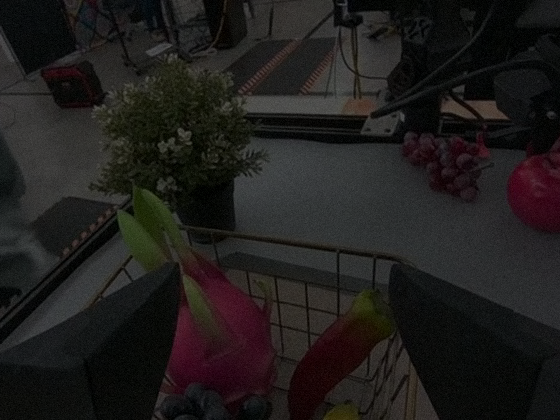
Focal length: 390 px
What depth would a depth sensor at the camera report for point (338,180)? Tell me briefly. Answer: That's 55.7 centimetres.
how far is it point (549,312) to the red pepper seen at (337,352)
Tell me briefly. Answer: About 21.8 centimetres apart.
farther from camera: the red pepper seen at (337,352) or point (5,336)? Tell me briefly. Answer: That would be point (5,336).
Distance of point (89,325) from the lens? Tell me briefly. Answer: Depth: 6.5 centimetres.
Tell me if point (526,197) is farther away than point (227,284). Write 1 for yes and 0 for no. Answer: 1
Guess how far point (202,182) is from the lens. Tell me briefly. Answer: Somewhere near 40.6 centimetres.
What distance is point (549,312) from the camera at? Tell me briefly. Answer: Estimated at 35.6 centimetres.
